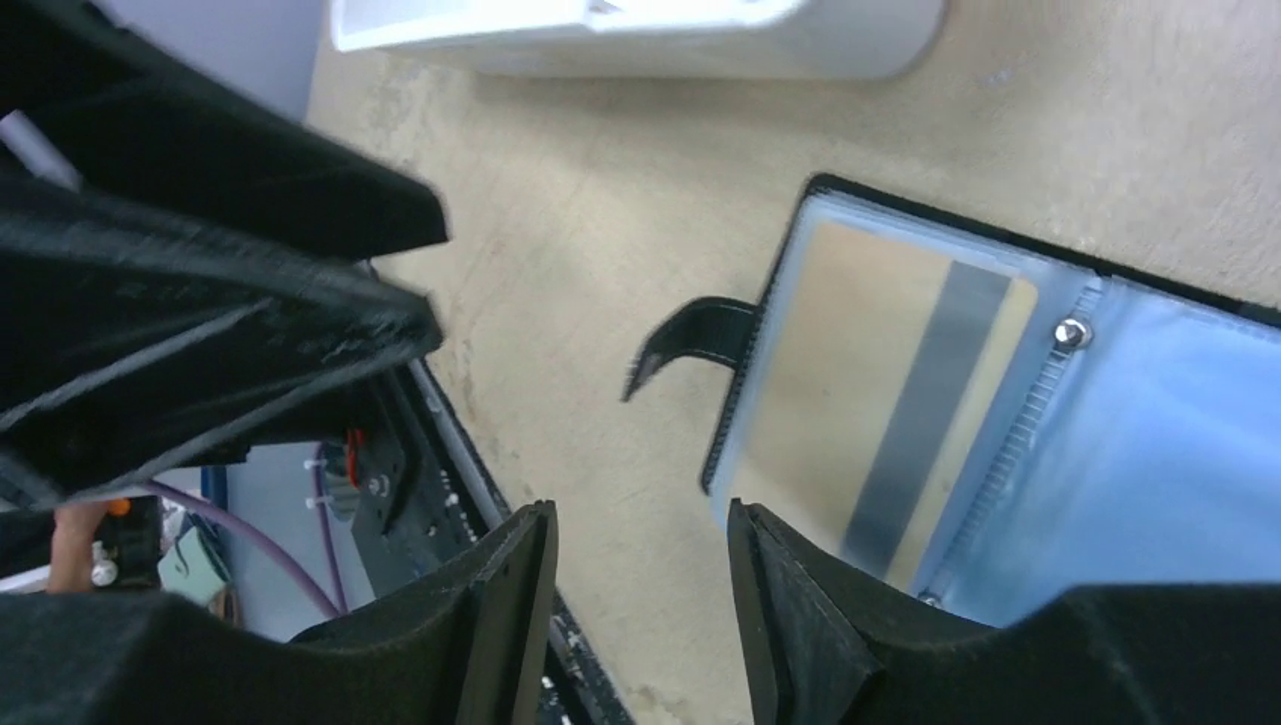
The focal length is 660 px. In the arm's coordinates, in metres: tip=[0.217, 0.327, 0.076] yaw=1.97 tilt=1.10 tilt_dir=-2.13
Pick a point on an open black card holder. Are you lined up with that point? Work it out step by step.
Open black card holder: pixel (1194, 438)
Spot straight below the gripper: (766, 468)
Gap right in the picture ≈ 0.091 m
Gap up in the picture ≈ 0.014 m
Picture right, in the arm's axes = (cos(yaw), sin(yaw)) = (cos(1.97), sin(1.97)) = (-0.389, 0.921)
Picture up, in the arm's axes = (-sin(yaw), cos(yaw)) = (-0.921, -0.389)
Move = gap right · picture right + gap up · picture up = 0.091 · (-0.389, 0.921) + 0.014 · (-0.921, -0.389) = (-0.048, 0.078) m
Goal = tip + move = (0.217, 0.327) + (-0.048, 0.078) = (0.169, 0.405) m
Length of the move = √((-0.048)² + 0.078²) = 0.092 m
Lined up (within 0.02 m)? 0.092 ≥ 0.02, so no
